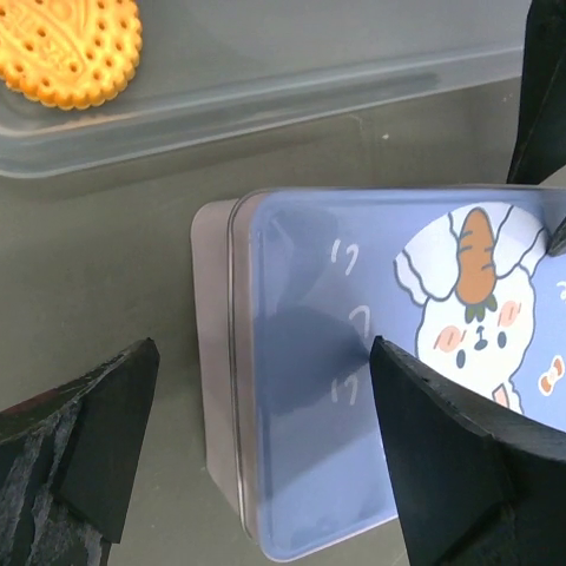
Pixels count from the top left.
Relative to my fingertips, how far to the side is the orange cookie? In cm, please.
5.8 cm to the left
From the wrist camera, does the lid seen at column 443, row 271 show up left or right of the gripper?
right
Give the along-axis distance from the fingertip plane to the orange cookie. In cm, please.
6.0 cm
